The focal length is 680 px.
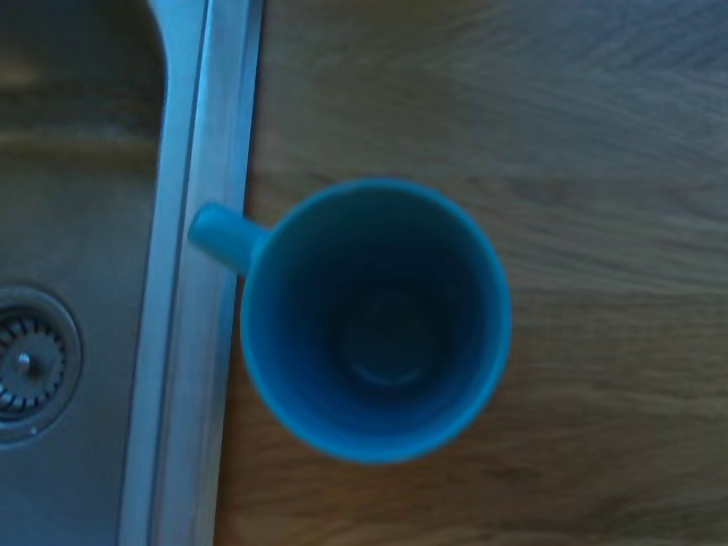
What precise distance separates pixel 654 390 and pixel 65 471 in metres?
0.27

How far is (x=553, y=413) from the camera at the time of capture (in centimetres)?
30.5

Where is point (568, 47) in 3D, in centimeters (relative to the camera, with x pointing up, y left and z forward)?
(11.1, -9.4, 33.2)

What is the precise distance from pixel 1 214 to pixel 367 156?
0.18 metres

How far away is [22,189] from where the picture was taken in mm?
338

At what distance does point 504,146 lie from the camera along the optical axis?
326 millimetres

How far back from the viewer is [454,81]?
0.33 metres

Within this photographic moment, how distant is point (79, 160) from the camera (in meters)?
0.34

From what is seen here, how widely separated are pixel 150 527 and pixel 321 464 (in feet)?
0.25

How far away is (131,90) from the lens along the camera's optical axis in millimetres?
340

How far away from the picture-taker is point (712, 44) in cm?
32.7

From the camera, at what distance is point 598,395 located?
12.00 inches

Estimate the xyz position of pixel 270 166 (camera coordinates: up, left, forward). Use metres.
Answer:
(0.054, 0.050, 0.332)

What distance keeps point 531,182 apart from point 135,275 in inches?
7.63

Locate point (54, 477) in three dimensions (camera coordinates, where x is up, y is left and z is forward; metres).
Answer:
(-0.092, 0.146, 0.315)

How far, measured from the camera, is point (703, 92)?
32.4 cm

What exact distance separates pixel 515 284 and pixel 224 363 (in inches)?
5.38

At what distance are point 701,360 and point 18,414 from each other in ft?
1.02
